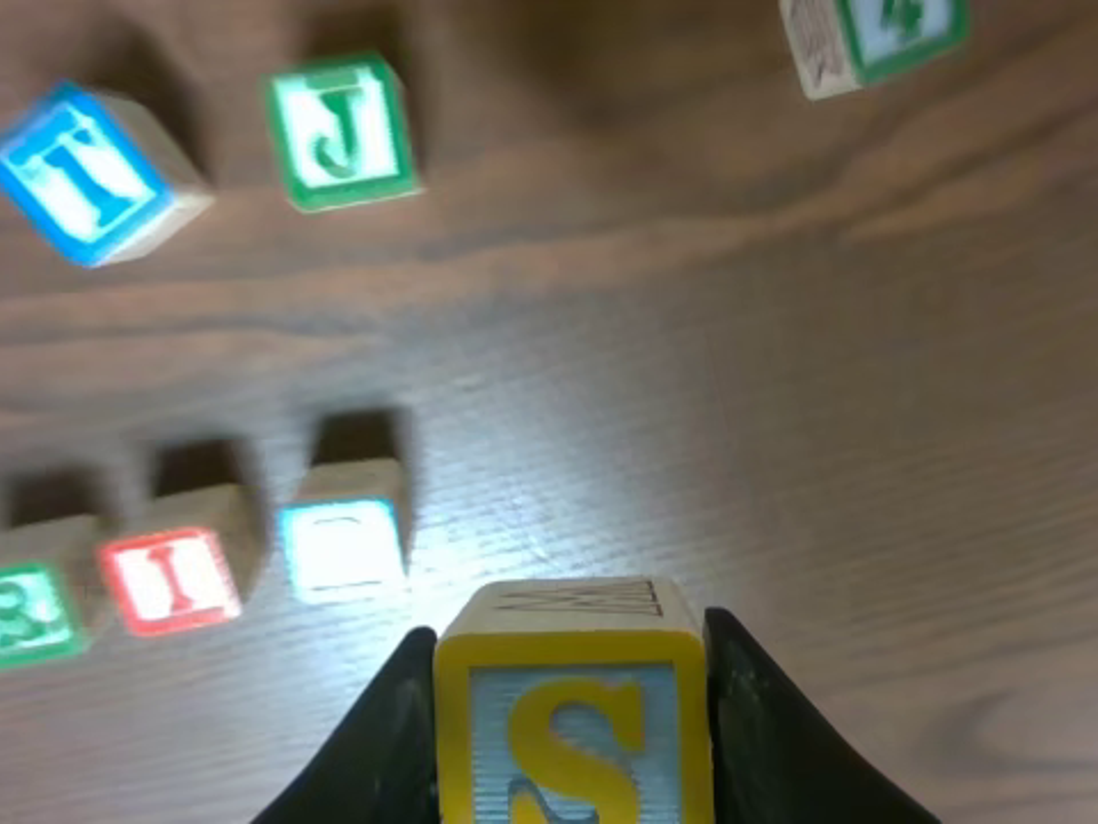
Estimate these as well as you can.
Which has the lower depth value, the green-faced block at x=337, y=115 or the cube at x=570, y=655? the cube
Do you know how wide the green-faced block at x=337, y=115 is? 31 millimeters
